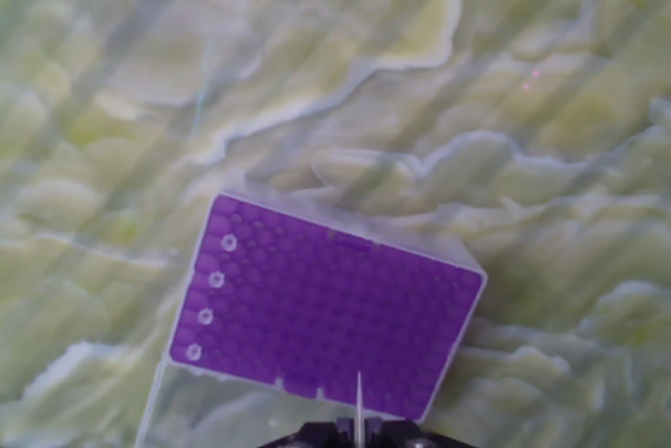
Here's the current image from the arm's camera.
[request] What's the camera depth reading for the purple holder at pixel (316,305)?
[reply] ~277 mm
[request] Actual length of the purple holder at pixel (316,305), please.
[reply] ~120 mm
